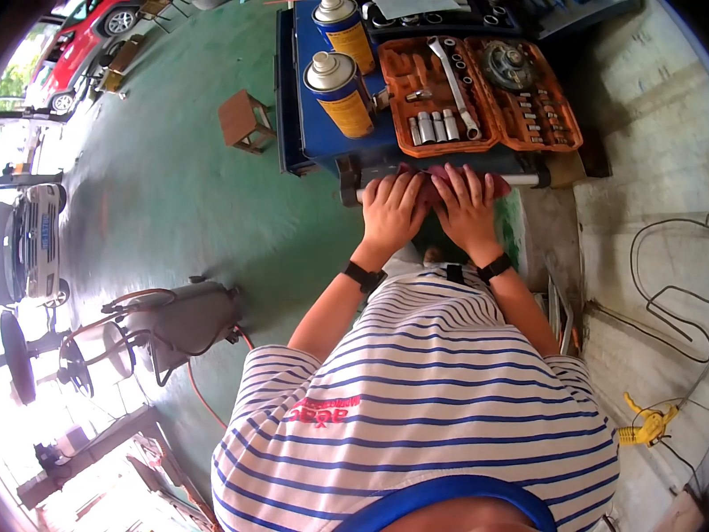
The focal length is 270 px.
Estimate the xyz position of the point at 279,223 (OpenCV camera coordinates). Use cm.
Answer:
(-40.5, -23.6, 143.6)

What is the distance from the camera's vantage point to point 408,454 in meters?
0.144

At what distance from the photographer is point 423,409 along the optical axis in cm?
17.3

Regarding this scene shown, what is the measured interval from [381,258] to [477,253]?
160 mm

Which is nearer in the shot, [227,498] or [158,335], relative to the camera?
[227,498]

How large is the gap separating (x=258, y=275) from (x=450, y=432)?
154.4 centimetres

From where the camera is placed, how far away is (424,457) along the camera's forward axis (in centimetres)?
14.0

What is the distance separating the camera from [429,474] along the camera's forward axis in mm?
129

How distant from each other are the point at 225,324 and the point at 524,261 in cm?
142.3

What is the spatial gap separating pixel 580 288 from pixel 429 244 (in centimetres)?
73.8

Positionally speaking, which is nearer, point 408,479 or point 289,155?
point 408,479

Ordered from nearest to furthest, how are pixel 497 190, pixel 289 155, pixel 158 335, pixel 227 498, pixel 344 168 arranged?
pixel 227 498 < pixel 497 190 < pixel 344 168 < pixel 289 155 < pixel 158 335

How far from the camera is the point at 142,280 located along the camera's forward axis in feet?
5.936

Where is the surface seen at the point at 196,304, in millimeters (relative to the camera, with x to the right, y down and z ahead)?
(-765, 172, 1154)

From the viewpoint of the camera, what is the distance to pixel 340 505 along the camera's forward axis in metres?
0.117

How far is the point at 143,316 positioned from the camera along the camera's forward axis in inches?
32.35

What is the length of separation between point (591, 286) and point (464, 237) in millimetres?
500

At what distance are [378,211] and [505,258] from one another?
0.224m

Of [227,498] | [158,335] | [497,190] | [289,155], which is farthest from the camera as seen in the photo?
[158,335]

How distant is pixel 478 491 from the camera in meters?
0.105

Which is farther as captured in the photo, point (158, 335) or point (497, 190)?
point (158, 335)

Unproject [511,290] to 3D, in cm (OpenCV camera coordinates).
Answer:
(24.1, 3.4, 36.8)

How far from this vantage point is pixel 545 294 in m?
0.584
